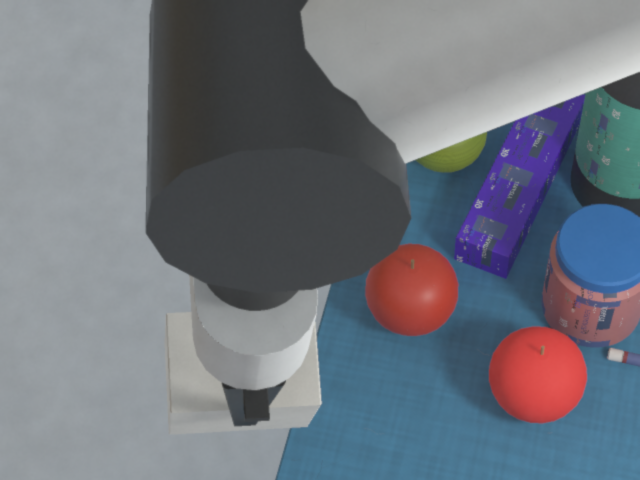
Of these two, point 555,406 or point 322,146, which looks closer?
point 322,146

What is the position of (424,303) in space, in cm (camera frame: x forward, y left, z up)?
(111.8, -8.0, -4.9)

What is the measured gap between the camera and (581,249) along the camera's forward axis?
109.1 cm

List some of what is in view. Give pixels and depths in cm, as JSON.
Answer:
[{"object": "jar", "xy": [594, 276], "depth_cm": 107.8}]

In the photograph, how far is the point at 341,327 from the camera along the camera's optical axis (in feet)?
3.85

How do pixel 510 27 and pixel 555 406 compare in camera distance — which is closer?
pixel 510 27

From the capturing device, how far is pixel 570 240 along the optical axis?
3.595 ft

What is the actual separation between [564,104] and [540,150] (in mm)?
53

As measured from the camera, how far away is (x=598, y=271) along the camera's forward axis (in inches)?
42.54

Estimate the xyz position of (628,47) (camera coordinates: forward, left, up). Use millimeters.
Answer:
(517, -109, 68)

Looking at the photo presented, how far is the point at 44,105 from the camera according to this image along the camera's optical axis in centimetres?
207.1

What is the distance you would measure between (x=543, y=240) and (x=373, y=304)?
0.17 m

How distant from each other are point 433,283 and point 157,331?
31.82 inches

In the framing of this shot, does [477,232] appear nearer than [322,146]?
No

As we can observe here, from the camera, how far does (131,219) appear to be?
1.96 metres

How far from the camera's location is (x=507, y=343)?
1.10 m

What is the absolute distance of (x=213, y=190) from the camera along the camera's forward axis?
0.53 m

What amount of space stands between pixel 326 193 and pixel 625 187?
679mm
